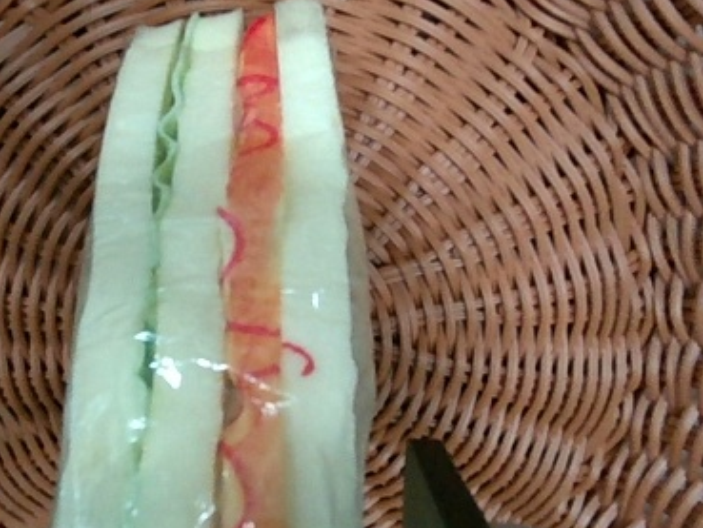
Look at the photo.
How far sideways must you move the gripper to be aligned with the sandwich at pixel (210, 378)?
Right 5 millimetres.
